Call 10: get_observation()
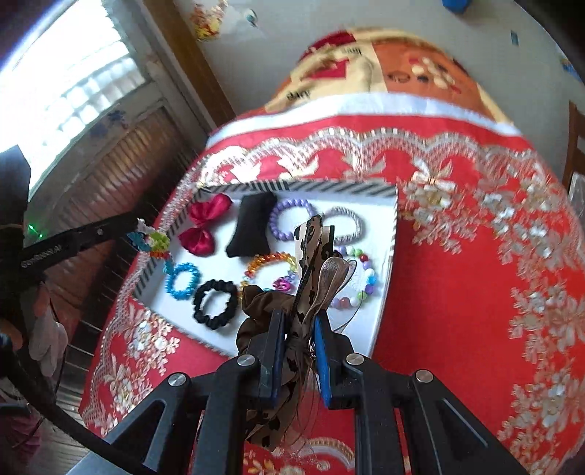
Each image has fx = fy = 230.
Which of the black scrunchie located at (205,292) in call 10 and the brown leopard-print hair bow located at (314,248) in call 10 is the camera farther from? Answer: Farther: the black scrunchie
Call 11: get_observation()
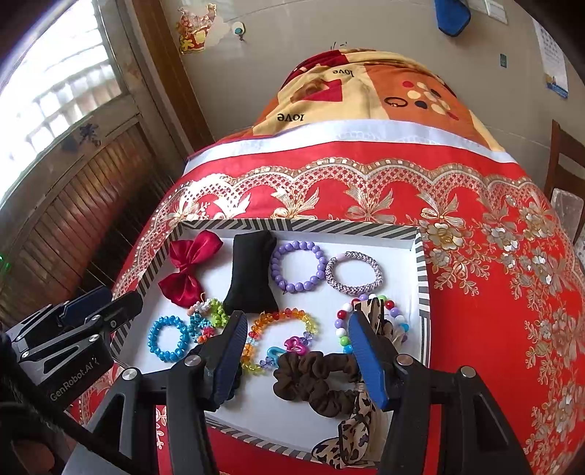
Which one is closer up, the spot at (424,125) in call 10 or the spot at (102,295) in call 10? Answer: Looks like the spot at (424,125) in call 10.
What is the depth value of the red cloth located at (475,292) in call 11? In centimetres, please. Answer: Depth: 19 centimetres.
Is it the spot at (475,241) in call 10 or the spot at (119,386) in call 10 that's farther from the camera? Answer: The spot at (119,386) in call 10 is the more distant one.
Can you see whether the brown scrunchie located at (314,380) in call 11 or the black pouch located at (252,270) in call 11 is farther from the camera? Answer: The black pouch sits farther back.
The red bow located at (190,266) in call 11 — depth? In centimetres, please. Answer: 27 centimetres.
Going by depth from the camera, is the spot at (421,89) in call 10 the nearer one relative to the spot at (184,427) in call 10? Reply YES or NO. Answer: NO
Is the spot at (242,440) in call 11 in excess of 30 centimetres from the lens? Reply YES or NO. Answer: NO
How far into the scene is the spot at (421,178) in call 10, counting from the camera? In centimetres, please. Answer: Around 27 centimetres.
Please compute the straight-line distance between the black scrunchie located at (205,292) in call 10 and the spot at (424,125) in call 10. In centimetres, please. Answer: The distance is about 42 centimetres.
